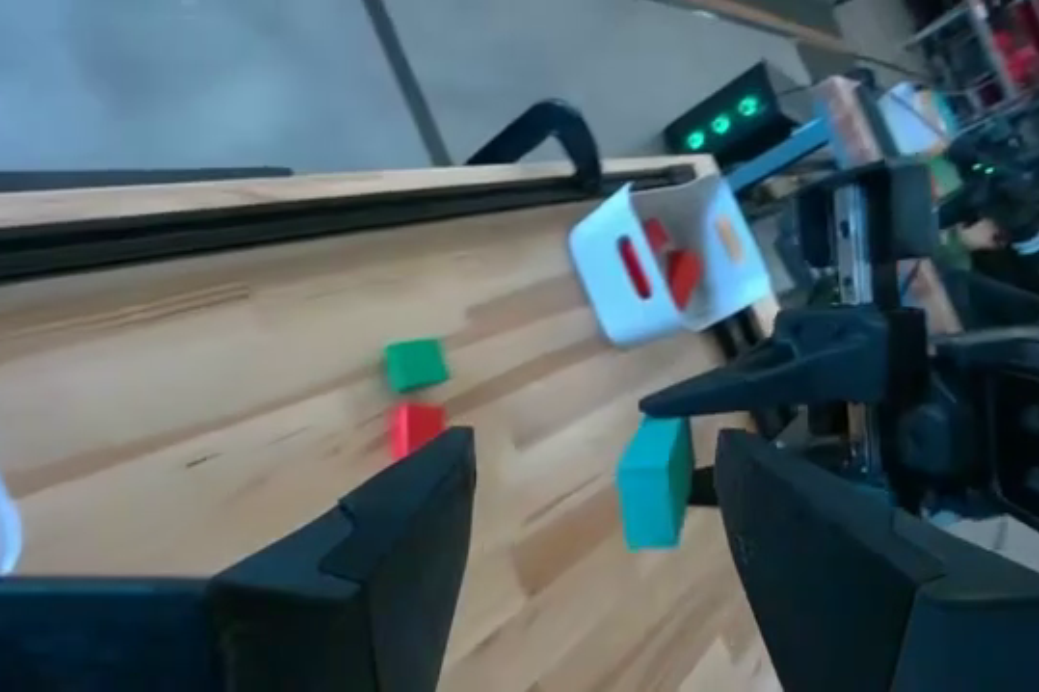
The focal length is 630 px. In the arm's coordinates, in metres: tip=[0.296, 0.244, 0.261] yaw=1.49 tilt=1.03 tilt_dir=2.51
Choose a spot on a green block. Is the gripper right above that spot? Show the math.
Green block: at (415, 355)
Spot straight below the gripper: (191, 591)
Gap right in the image ~ 0.091 m
Gap up in the image ~ 0.148 m
Image right, in the arm's axes = (cos(yaw), sin(yaw)) = (cos(1.49), sin(1.49)) = (0.081, 0.997)
Image up, in the arm's axes = (-sin(yaw), cos(yaw)) = (-0.997, 0.081)
Move = gap right * image right + gap up * image up = 0.091 * (0.081, 0.997) + 0.148 * (-0.997, 0.081) = (-0.140, 0.103) m
New position = tip + move = (0.296, 0.244) + (-0.140, 0.103) = (0.156, 0.347) m
Length of the move = sqrt((-0.140)**2 + 0.103**2) = 0.174 m
Lined up (within 0.02 m)? 0.174 >= 0.02, so no
